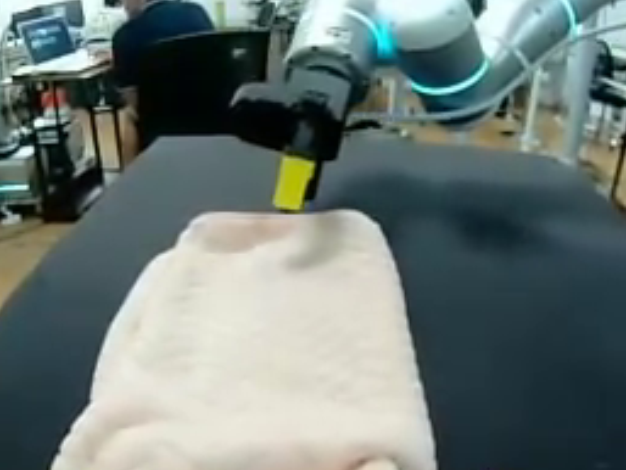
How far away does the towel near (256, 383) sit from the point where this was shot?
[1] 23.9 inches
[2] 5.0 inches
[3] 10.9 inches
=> 3
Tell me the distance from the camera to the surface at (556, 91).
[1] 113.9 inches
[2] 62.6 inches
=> 1
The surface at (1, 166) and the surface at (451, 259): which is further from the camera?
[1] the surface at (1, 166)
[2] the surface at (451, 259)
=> 1
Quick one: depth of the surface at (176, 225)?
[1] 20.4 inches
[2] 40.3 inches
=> 1
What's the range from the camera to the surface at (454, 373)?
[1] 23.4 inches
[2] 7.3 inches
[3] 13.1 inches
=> 3
